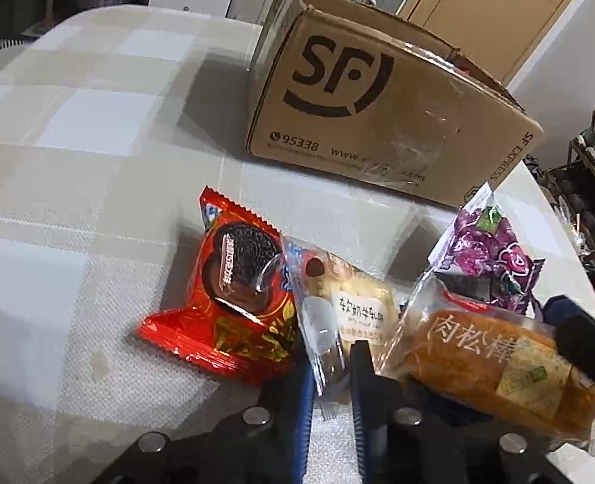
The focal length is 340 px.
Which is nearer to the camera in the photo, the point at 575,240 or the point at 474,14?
the point at 575,240

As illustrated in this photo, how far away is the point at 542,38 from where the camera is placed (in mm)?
1991

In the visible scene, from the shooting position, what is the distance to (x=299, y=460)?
2.75 inches

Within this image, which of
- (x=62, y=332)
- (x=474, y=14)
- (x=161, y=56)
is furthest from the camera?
(x=474, y=14)

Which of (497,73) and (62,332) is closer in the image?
(62,332)

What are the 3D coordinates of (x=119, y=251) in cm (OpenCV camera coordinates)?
(-12.0, 0.5, 20.9)

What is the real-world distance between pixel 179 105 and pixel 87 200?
0.151 meters

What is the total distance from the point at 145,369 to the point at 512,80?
11.049 ft

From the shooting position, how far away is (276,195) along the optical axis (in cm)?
27.7

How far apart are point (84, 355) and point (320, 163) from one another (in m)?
0.227

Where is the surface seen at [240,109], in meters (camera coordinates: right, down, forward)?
(-0.062, -0.140, 0.341)

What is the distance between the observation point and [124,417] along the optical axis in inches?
5.83

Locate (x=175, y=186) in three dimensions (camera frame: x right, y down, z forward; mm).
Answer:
(-96, -44, 256)

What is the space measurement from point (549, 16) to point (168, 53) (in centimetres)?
312.3

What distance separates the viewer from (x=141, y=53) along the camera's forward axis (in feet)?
1.224

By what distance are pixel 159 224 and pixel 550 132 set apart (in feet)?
9.494

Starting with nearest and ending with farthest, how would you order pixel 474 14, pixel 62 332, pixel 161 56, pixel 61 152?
1. pixel 62 332
2. pixel 61 152
3. pixel 161 56
4. pixel 474 14

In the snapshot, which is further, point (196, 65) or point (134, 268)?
point (196, 65)

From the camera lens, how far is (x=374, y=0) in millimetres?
1458

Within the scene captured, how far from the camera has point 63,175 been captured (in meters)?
0.226

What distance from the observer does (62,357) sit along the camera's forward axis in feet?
0.503

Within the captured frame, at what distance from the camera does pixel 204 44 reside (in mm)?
427

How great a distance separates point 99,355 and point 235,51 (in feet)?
1.416
